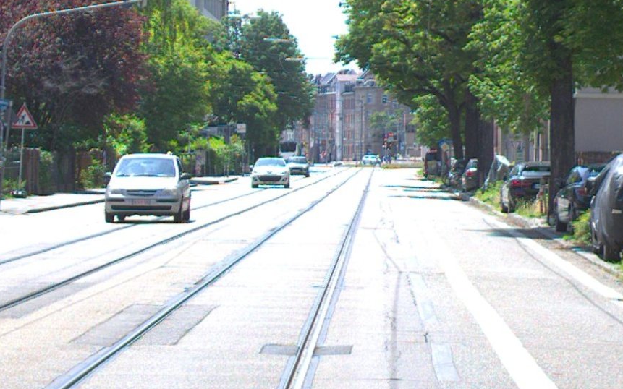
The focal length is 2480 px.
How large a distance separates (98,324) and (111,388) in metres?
5.56

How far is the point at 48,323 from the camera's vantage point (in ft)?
68.8

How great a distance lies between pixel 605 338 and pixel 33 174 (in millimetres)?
58689

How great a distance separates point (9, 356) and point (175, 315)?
4967 millimetres

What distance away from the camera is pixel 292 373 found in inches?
658

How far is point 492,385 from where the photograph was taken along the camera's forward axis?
16.2 m

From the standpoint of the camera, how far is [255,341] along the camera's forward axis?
64.9 ft

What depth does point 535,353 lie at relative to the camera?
19.2 meters

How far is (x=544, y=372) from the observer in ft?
57.5

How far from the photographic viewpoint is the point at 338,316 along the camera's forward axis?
23268 mm

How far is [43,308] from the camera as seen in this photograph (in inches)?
904

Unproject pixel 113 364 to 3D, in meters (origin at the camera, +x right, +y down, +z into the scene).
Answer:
(-1.41, 1.20, 17.70)

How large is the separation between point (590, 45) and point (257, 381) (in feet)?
132

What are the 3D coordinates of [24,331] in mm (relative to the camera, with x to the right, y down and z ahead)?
(-2314, 1099, 20104)

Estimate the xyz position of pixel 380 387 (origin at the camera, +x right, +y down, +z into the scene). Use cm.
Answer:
(44, 123, 1590)

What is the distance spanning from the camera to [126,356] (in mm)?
18215
